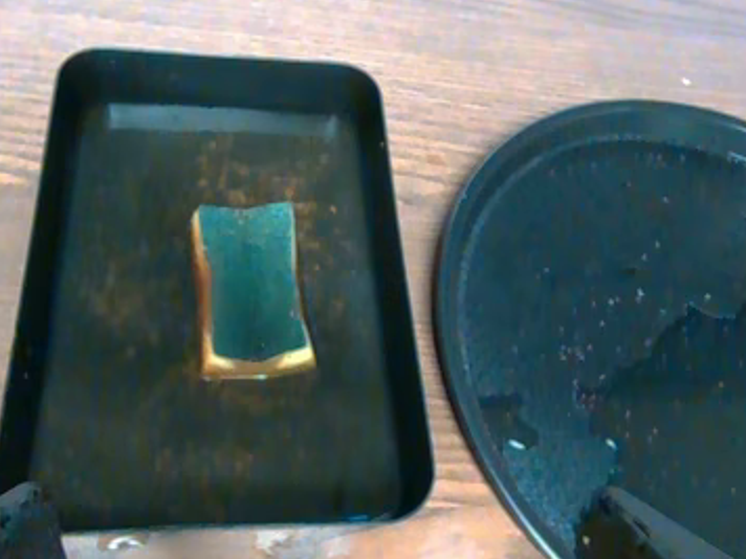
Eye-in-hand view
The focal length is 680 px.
<question>Gripper needs to go left or right to reach the sponge at [254, 327]?</question>
<answer>Left.</answer>
<question>Can you confirm the tray at [156, 446] lies to the right of the end effector?</question>
<answer>Nope.</answer>
<question>How much more forward travel do the fingers need to be level with the tray at [156, 446]? Roughly is fine.</question>
<answer>Approx. 182 mm.</answer>
